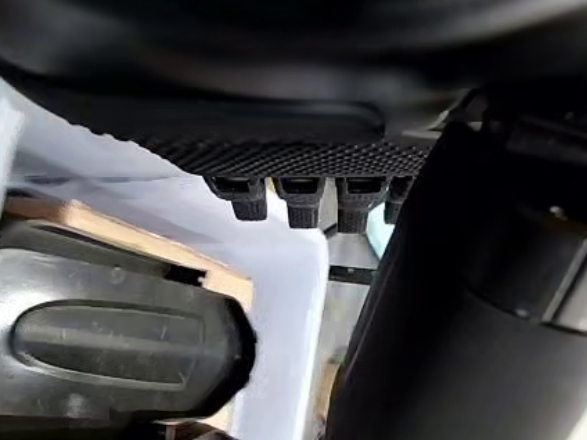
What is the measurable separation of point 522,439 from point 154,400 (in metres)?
0.351

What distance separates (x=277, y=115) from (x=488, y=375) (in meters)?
0.052

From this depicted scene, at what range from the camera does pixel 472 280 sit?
6.0 cm

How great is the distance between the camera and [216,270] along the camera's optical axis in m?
0.417

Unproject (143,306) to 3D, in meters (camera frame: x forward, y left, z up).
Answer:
(0.340, 0.118, -0.069)

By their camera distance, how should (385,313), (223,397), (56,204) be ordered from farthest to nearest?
(223,397) → (56,204) → (385,313)

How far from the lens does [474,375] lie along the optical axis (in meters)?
0.064

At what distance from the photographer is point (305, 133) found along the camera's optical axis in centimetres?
6.6

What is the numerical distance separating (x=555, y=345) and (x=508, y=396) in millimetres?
12

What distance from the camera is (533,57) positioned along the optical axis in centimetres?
5.1

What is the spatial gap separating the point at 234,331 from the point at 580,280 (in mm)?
408

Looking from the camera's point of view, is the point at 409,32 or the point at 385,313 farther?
the point at 385,313

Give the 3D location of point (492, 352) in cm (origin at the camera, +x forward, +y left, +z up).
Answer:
(6.2, -3.1, -2.1)

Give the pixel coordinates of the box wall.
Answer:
(284, 367)

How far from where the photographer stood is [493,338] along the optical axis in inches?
2.39

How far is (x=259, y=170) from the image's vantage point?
0.308ft

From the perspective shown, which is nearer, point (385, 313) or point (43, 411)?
point (385, 313)

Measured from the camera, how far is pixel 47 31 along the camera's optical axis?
0.178ft
